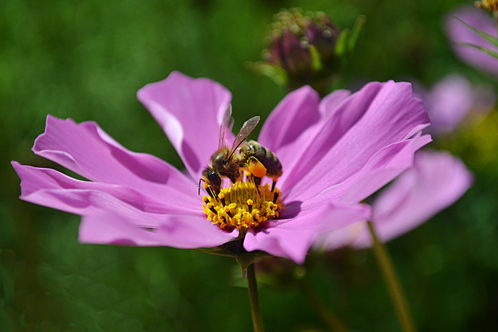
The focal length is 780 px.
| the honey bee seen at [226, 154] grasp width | 0.004 m |
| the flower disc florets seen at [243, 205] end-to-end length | 0.013 m |
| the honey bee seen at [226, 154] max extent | 0.015 m |
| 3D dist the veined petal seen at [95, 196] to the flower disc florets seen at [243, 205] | 0.031 m |
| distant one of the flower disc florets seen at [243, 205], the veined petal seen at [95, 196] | the flower disc florets |
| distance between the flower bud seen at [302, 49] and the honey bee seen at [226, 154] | 0.028 m |
